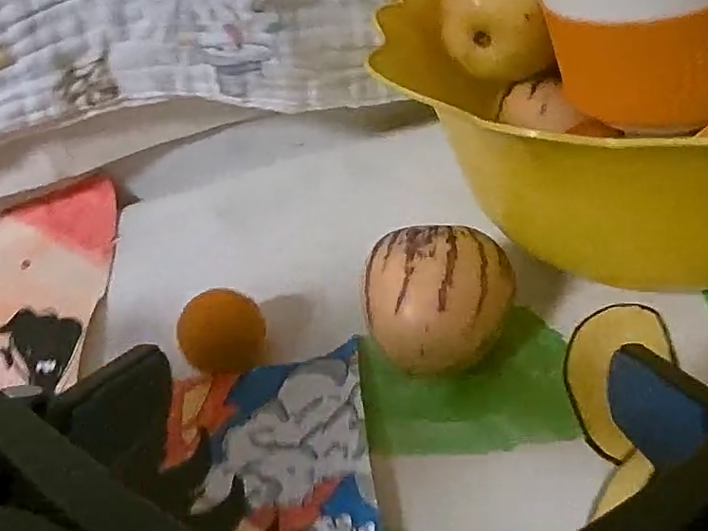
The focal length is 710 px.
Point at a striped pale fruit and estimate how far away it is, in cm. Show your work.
Location: (439, 310)
Edge pixels: (363, 300), (514, 300)
Size in pixels = 514 - 363 = 151 px
Real size ≈ 5.1 cm
Distance from the camera = focal length × real size / size in pixels = 710 × 5.1 / 151 = 24.0 cm
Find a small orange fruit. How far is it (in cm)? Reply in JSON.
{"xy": [220, 329], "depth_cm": 26.3}
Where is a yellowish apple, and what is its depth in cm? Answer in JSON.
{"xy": [491, 15], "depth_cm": 26.2}
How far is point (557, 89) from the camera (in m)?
0.269
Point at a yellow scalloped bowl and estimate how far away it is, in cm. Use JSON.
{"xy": [666, 192], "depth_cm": 19.0}
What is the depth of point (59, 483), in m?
0.064
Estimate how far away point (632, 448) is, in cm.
20.7
